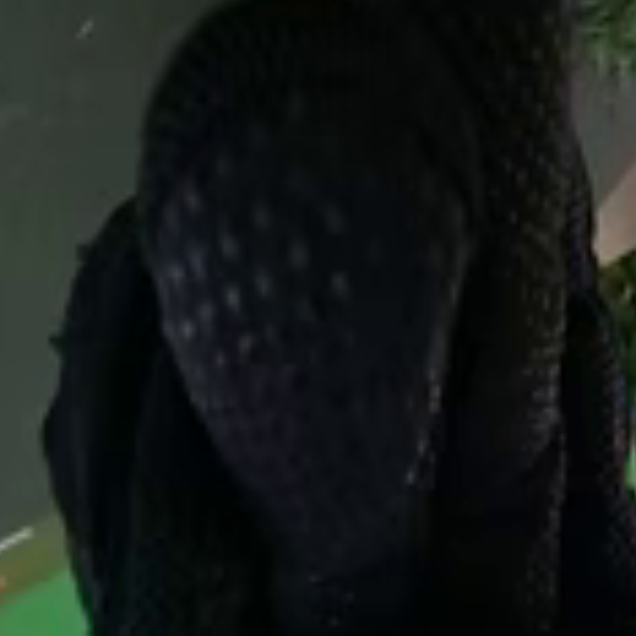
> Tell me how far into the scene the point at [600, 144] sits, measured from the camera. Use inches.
12.4
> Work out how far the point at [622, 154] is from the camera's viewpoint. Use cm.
34.8
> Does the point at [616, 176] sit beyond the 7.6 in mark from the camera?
yep
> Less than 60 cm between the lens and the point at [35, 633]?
nope
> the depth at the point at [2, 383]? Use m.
0.240
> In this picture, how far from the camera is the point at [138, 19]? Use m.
0.142
